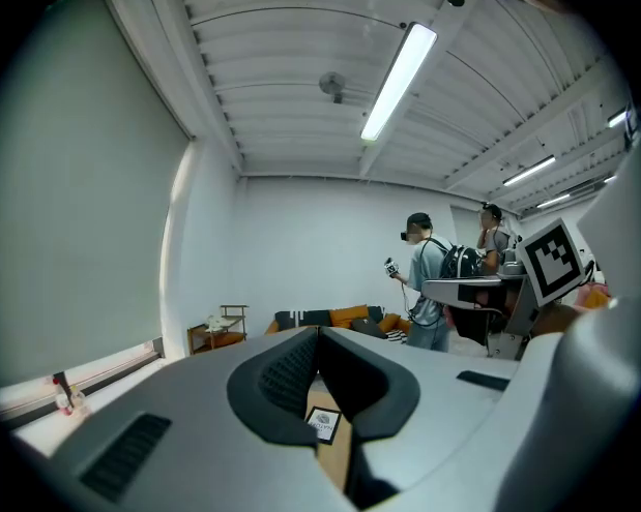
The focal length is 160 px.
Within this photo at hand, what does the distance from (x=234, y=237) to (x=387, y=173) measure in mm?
2959

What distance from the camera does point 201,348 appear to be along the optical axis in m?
1.243

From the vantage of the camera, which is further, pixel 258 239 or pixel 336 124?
pixel 258 239

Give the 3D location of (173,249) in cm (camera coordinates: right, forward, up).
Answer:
(-132.2, 109.9, 4.7)

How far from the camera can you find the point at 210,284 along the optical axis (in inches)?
63.57

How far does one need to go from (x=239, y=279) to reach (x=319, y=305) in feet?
4.207

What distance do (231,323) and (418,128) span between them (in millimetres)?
3381

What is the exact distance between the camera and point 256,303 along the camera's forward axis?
87.53 inches

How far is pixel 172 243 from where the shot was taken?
1.103m

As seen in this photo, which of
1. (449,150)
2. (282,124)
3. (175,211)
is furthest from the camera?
(449,150)

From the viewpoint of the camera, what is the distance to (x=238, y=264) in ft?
7.340

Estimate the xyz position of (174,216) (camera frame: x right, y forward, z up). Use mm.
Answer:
(-1375, 1128, 363)

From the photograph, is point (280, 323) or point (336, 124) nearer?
point (336, 124)

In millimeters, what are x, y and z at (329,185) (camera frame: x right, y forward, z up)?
(166, 2595, 1234)

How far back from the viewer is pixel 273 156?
2.208 m

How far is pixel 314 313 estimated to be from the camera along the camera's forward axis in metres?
2.288

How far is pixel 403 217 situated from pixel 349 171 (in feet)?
4.379

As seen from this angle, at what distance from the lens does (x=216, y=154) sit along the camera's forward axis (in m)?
1.515

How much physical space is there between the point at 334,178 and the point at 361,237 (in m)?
1.167

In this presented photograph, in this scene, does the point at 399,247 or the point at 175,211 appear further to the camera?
the point at 399,247

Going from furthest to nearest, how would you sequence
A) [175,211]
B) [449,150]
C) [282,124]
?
[449,150] → [282,124] → [175,211]

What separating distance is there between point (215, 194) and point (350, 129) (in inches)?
76.98

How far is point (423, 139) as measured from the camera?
1771mm
